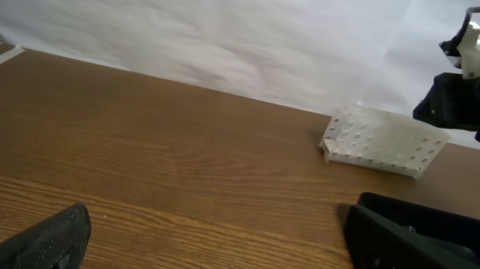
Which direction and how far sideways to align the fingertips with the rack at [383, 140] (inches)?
10.4 inches to the right
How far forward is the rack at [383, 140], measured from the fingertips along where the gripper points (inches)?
13.0 inches
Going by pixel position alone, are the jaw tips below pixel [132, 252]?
no
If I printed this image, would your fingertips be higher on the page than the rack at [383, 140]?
no
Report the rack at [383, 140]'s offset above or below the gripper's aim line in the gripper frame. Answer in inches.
5.9 inches down
